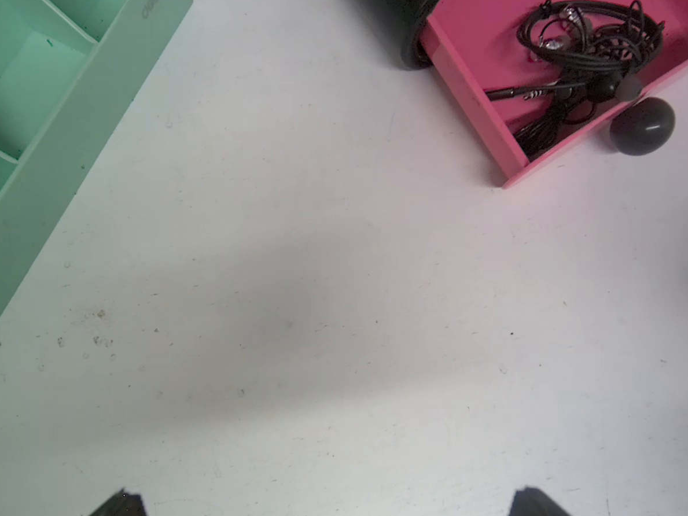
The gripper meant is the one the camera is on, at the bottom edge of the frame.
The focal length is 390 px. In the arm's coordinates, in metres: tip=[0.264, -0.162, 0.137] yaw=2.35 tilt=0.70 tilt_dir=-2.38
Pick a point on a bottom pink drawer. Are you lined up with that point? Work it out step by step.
Bottom pink drawer: pixel (473, 48)
Going straight down, the gripper lands at: (327, 440)
Error right in the image ~ 0.099 m
Error up in the image ~ 0.233 m
Image right, in the arm's axes = (cos(yaw), sin(yaw)) = (cos(2.35), sin(2.35)) = (-0.703, 0.711)
Image up, in the arm's axes = (-sin(yaw), cos(yaw)) = (-0.711, -0.703)
Move = error right * image right + error up * image up = 0.099 * (-0.703, 0.711) + 0.233 * (-0.711, -0.703) = (-0.235, -0.093) m
New position = tip + move = (0.264, -0.162) + (-0.235, -0.093) = (0.029, -0.255) m
Distance to move = sqrt((-0.235)**2 + (-0.093)**2) = 0.253 m
Lined up (within 0.02 m)? 0.253 >= 0.02, so no
